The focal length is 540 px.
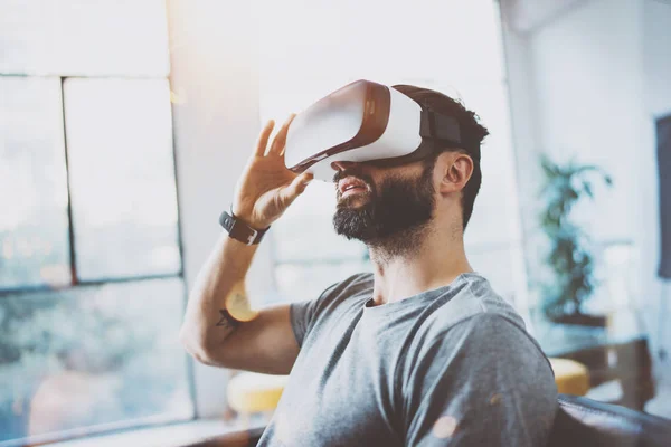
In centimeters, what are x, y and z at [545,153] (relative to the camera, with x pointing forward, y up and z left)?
(427, 55, -165)

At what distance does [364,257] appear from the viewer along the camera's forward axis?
11.9 ft

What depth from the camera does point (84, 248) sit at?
2920 millimetres

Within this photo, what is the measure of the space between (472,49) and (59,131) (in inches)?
114

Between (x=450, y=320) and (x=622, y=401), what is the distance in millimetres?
2789

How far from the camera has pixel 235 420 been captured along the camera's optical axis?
310 cm

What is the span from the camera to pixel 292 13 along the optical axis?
3361mm

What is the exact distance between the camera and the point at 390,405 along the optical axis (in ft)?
2.42

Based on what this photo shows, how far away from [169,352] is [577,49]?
3.47 meters

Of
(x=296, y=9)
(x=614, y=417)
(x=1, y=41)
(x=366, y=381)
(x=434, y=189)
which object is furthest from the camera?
(x=296, y=9)

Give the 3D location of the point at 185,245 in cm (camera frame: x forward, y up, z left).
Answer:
(309, -12, 86)

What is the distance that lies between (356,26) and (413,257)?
2945 mm

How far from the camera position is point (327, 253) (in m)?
3.65

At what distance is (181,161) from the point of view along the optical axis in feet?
9.95

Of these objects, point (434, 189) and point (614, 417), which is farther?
point (434, 189)

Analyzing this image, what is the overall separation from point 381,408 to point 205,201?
251 centimetres

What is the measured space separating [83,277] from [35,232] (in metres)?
0.33

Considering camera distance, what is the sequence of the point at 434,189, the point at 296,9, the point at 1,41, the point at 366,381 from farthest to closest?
the point at 296,9, the point at 1,41, the point at 434,189, the point at 366,381

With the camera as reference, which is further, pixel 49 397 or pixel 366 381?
pixel 49 397

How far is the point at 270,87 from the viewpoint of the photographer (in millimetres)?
3369

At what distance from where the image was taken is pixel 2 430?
113 inches

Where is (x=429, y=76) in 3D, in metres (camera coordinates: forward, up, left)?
(3.92, 1.07, -0.68)

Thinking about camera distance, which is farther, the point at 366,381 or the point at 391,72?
the point at 391,72
